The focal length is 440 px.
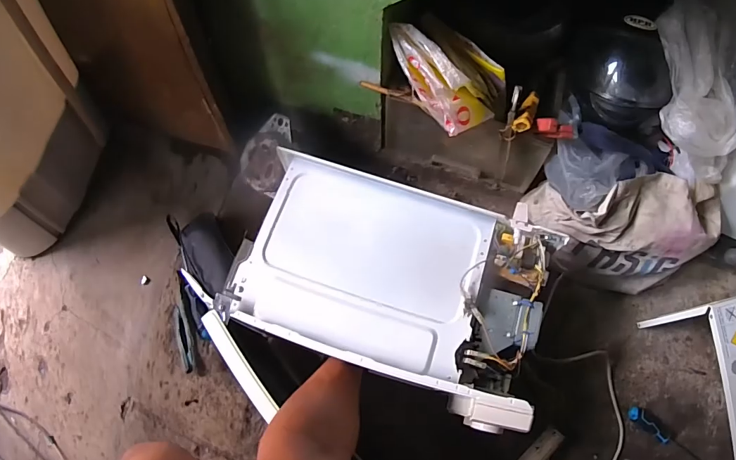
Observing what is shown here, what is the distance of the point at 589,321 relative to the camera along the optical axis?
766mm

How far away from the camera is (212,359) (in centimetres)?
77.0

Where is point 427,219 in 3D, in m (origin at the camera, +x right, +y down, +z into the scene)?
(0.085, -0.015, 0.609)

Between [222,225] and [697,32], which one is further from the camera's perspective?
[222,225]

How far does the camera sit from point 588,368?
2.350ft

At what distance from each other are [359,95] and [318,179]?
0.682ft

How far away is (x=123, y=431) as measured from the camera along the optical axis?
0.695 meters

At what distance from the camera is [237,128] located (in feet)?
3.044

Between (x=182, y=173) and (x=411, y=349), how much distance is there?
0.747 metres

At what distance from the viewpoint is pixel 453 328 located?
55.5cm

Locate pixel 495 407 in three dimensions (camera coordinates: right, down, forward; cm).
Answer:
(14.7, 22.1, 48.7)

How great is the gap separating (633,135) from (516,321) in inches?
16.28

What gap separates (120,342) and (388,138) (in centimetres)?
71.5

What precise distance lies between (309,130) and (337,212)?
1.196 feet

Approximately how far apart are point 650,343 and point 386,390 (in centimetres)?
55.0

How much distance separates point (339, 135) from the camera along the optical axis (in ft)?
2.927

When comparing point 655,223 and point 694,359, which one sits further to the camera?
point 694,359

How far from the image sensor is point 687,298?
0.768m

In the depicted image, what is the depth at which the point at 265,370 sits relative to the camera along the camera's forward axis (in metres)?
0.723

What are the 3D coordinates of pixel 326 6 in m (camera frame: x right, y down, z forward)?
(-0.077, -0.331, 0.593)
